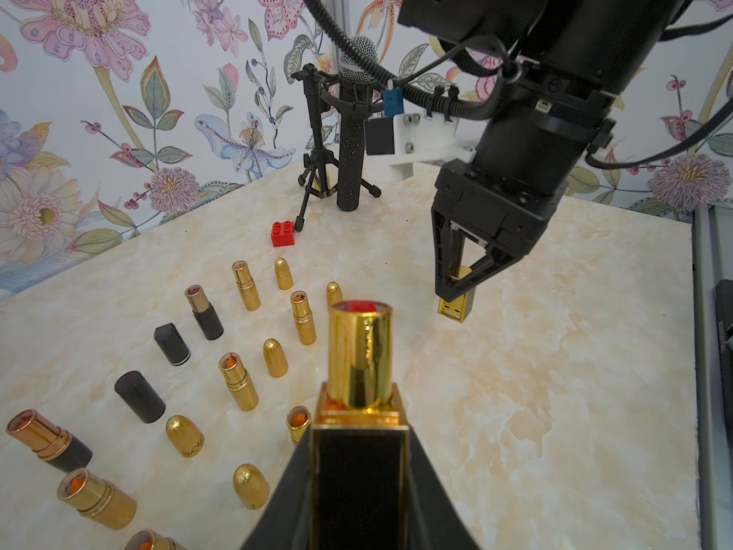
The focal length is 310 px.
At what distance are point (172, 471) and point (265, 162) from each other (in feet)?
1.995

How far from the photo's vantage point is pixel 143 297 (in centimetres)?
40.1

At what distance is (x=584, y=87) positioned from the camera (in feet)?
0.483

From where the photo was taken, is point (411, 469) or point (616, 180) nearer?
point (411, 469)

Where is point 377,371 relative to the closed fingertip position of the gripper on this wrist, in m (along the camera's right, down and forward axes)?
(0.004, -0.026, -0.019)

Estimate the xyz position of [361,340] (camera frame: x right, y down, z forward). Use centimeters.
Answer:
(-0.1, 1.5, 7.6)

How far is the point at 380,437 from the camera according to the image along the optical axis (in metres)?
0.074

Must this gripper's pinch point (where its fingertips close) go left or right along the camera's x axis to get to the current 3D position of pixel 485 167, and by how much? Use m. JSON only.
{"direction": "right", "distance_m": 0.073}

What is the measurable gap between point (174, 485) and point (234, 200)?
467 millimetres

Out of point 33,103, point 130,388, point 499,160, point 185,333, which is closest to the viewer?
point 499,160

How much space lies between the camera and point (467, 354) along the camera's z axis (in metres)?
0.316

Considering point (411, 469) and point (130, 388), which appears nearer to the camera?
point (411, 469)

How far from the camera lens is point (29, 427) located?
0.700 ft

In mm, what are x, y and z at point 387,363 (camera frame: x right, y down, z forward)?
(5, 21, 79)

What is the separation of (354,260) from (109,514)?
0.328 meters

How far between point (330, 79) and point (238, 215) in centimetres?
27.1

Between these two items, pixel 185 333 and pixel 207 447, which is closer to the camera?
pixel 207 447

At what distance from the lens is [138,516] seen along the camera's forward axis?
0.228 m

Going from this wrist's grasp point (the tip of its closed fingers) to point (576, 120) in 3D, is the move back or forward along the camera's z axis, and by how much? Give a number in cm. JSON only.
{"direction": "forward", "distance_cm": 5.6}

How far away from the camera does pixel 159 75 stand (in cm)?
48.9

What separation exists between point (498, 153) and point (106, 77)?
569mm

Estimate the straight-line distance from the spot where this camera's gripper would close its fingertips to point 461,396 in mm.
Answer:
215

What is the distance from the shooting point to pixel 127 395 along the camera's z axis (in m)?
0.253

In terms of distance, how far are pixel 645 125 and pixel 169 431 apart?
0.734m

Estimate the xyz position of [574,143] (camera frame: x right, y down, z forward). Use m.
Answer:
(0.106, -0.063, 0.159)

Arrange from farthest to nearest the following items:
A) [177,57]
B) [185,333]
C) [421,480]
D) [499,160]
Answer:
[177,57]
[185,333]
[499,160]
[421,480]

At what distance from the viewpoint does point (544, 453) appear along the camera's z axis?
24.9cm
